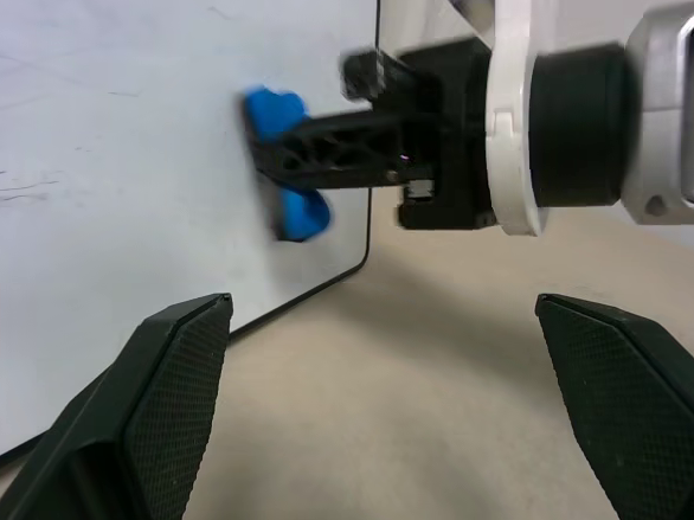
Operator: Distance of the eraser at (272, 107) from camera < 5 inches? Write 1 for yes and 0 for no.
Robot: 0
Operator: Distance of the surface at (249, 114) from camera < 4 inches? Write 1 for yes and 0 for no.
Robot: 0
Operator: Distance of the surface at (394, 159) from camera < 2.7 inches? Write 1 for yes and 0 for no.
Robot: 0
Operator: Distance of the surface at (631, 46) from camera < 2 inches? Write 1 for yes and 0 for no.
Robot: 0
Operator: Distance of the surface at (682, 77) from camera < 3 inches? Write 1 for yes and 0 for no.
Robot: 0
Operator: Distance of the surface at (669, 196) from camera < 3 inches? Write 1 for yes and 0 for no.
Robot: 0
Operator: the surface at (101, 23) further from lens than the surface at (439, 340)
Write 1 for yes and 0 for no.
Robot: 0
